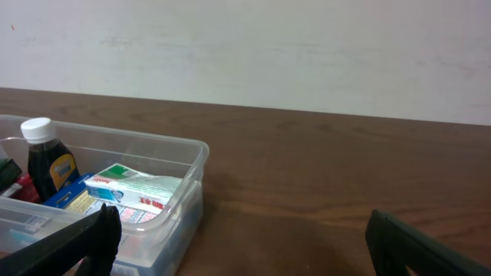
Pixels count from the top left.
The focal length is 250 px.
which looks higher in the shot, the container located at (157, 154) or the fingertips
In the shot, the container located at (157, 154) appears higher than the fingertips.
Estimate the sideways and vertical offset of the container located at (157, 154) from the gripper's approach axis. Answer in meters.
The gripper should go 0.107 m to the left and 0.076 m down.
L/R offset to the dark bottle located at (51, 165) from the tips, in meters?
Roughly 0.230 m to the left.
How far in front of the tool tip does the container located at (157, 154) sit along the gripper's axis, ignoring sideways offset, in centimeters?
19.7 cm along the approach axis.
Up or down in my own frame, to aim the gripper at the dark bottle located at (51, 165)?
It's down.
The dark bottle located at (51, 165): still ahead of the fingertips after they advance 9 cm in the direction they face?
Yes
